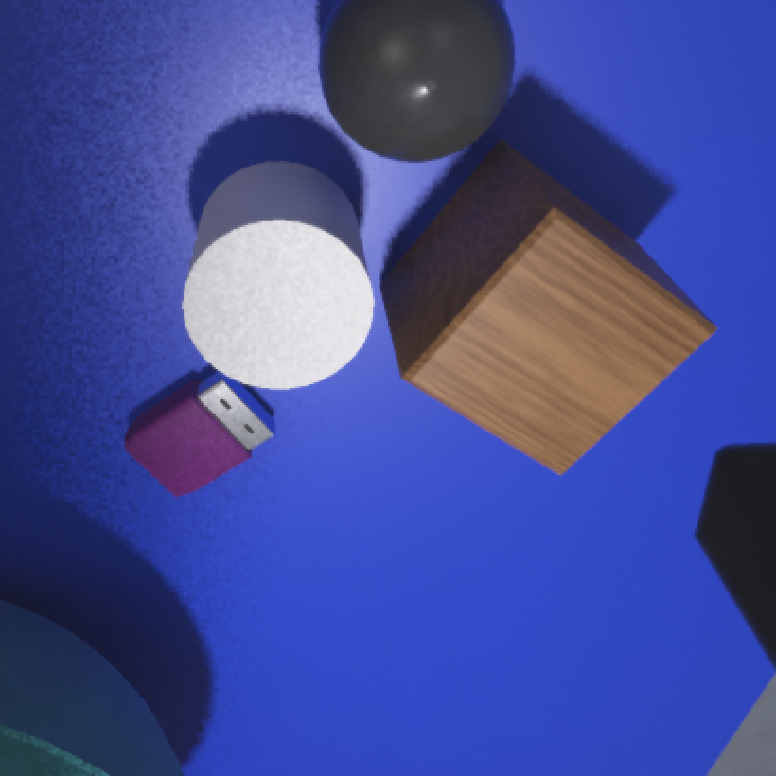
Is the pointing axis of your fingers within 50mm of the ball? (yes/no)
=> Yes.
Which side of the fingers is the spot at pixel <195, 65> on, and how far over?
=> 26mm to the left.
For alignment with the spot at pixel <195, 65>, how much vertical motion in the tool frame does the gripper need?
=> 14mm up.
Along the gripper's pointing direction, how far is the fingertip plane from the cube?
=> 96mm.
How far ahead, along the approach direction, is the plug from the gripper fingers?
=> 134mm.
